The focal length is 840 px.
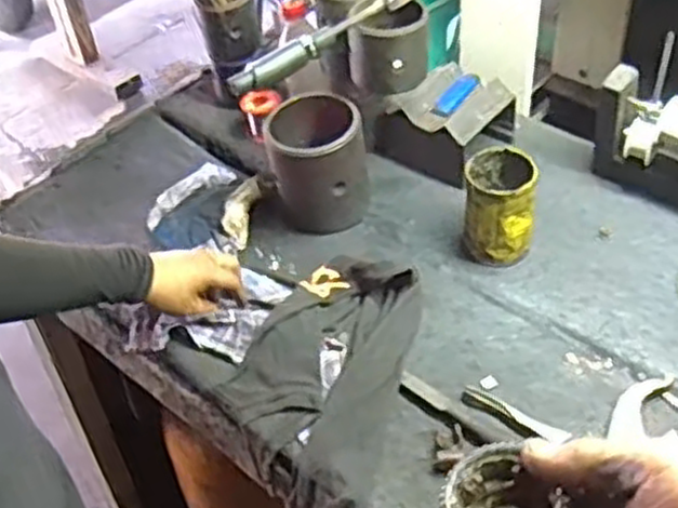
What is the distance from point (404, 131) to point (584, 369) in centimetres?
37.9

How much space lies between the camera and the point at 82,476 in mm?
1613

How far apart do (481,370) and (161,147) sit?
566 millimetres

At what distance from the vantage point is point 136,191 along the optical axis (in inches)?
43.85

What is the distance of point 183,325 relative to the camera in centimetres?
91.3

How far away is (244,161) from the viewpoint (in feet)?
3.800

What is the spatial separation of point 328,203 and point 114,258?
259mm

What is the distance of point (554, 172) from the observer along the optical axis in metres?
1.043

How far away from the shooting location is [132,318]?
3.131 ft

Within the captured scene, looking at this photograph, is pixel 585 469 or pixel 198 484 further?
pixel 198 484

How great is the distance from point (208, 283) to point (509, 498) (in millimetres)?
528

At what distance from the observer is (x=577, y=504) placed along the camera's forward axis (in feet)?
1.357

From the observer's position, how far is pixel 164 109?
4.018 feet

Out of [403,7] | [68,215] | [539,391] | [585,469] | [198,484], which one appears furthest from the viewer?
[198,484]

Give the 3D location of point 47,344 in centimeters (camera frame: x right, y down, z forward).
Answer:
(-41.5, 12.8, 118.4)

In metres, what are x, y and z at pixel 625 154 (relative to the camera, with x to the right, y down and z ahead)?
(0.332, -0.116, 0.976)

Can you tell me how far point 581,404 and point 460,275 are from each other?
20.3 centimetres

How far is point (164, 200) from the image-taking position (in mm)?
1096

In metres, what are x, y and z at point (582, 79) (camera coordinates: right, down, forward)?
(0.451, -0.324, 1.559)

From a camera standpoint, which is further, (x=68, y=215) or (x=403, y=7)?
(x=68, y=215)

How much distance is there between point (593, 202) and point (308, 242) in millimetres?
344

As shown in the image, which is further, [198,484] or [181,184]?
[198,484]

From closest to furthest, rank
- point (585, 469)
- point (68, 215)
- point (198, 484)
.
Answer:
point (585, 469), point (68, 215), point (198, 484)
